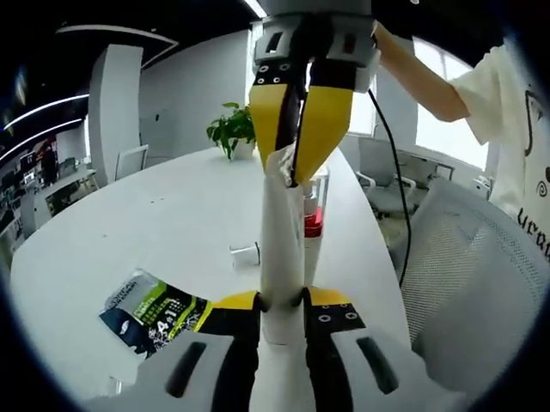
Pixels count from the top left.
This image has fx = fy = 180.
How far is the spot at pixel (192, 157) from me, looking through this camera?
Approximately 111.3 centimetres.
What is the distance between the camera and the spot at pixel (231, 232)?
Roughly 34.2 centimetres from the viewpoint.
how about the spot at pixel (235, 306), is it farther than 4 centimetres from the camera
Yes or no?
yes
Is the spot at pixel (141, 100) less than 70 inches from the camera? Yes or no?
no
